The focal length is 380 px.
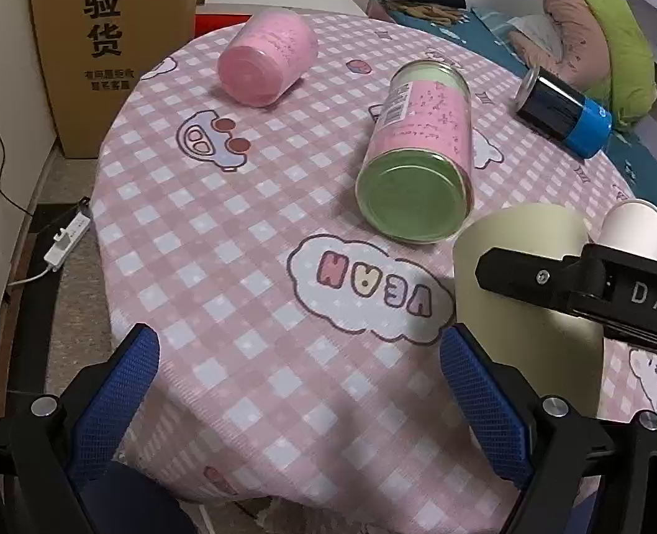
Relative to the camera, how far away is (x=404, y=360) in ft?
0.630

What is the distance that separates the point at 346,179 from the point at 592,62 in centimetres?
150.0

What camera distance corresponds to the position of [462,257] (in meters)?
0.172

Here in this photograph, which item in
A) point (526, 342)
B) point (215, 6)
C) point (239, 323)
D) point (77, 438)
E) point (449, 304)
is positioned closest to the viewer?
point (77, 438)

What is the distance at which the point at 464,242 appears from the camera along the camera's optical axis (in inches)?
6.76

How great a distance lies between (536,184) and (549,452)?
315 millimetres

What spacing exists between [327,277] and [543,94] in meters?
0.329

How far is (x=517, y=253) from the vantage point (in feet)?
0.468

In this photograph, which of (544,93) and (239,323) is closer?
(239,323)

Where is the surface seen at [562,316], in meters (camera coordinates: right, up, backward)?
(0.096, -0.023, -0.135)

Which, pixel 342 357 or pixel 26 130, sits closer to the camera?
pixel 342 357

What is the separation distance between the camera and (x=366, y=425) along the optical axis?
16.9 centimetres

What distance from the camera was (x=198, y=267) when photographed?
0.193 meters

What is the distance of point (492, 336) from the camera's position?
15.0cm

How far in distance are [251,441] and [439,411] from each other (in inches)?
3.68

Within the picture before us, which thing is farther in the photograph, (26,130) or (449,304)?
(26,130)

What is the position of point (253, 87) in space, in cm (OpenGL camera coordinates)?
(-5.6, 13.5, -26.2)

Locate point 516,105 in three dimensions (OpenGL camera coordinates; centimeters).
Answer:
(22.6, 18.2, -38.2)

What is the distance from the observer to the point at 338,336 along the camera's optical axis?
19.1 centimetres

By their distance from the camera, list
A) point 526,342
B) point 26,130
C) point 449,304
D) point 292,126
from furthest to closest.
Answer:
1. point 26,130
2. point 292,126
3. point 449,304
4. point 526,342

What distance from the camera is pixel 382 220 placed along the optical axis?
0.224 m

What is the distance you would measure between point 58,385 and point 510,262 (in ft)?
3.154

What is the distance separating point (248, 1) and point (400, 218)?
4.483ft
